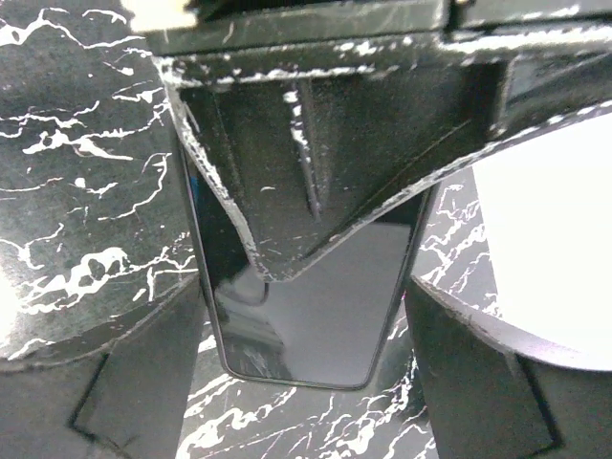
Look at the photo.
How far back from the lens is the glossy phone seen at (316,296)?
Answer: ~140 mm
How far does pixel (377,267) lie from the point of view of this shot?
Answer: ~126 mm
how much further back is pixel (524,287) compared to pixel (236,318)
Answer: ~447 mm
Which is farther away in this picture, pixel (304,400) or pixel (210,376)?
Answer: Pixel (304,400)
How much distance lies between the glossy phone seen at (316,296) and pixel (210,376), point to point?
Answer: ~223 mm
